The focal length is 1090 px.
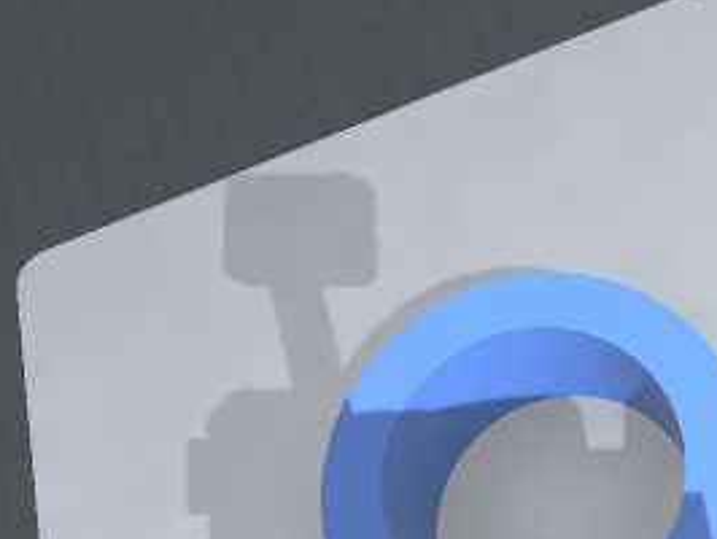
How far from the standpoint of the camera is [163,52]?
1.459ft

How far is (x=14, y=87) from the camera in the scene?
46.3cm

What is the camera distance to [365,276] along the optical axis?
0.362 meters

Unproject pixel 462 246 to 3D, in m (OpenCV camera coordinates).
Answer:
(0.034, -0.007, 0.354)

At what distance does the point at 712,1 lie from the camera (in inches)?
14.39

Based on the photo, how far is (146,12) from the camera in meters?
0.459

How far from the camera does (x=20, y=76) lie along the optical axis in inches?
18.32

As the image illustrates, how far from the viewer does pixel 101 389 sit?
378 mm

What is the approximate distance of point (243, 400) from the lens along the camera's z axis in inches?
14.02

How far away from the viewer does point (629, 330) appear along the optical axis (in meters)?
0.268
